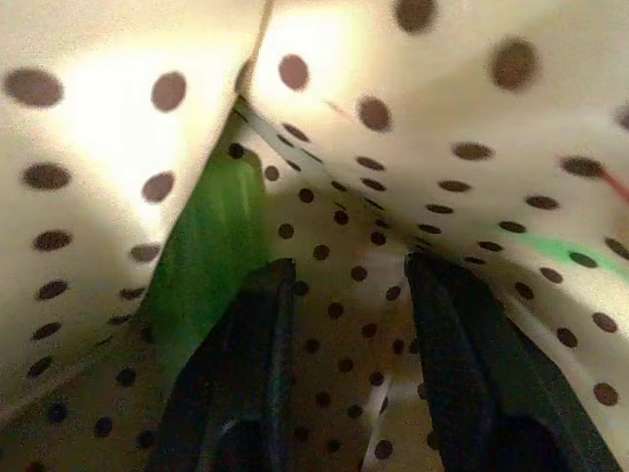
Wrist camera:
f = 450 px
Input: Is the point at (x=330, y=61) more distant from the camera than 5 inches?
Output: no
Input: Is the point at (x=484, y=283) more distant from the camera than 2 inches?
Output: yes
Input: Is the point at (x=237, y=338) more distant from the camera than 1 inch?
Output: yes
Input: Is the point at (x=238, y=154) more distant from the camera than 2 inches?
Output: yes
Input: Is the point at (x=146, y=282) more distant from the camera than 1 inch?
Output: yes
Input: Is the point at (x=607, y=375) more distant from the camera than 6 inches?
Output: no
